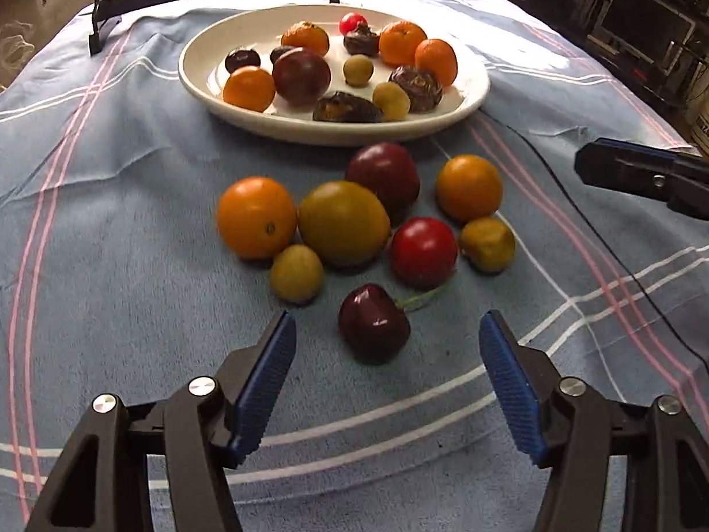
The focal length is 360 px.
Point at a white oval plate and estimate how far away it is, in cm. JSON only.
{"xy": [203, 75], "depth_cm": 23.4}
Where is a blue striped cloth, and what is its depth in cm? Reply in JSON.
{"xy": [158, 298], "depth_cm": 13.6}
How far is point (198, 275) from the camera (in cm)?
14.8
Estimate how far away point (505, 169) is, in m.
0.245
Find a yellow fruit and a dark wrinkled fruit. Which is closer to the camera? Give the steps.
Yellow fruit: at (344, 221), depth ≈ 14.7 cm
Dark wrinkled fruit: at (421, 85), depth ≈ 24.8 cm
Comparison: 14.7 < 24.8
Closer to the camera: yellow fruit
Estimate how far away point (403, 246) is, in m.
0.157
